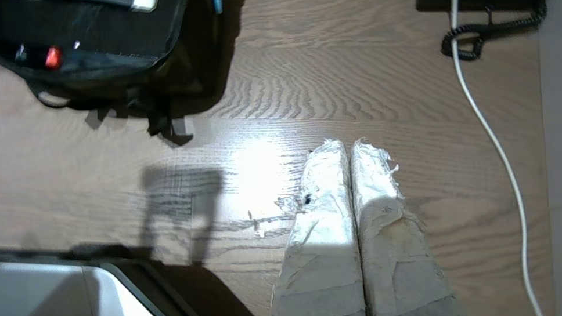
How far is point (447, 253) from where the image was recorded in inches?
23.34

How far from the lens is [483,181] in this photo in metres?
0.603

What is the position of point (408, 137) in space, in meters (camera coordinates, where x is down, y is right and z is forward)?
(-0.035, 0.222, 0.635)

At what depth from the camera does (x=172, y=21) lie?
1.810 ft

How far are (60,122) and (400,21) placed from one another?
64.0cm

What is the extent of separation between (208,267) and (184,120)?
0.854 feet

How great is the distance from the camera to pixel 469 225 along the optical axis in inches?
23.42

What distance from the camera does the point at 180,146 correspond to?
0.680 metres

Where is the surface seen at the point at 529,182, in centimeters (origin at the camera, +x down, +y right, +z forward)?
(4.1, 41.8, 59.1)

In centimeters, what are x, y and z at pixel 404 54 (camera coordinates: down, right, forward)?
(-18.6, 22.3, 66.4)

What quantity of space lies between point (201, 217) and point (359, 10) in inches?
18.46

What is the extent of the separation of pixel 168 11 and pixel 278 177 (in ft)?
0.993

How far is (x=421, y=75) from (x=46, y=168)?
68.5 cm

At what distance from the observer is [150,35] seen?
554mm

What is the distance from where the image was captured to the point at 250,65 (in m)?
0.693

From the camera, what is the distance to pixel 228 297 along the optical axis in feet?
2.059

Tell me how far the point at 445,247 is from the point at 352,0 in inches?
18.59

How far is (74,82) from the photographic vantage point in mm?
561
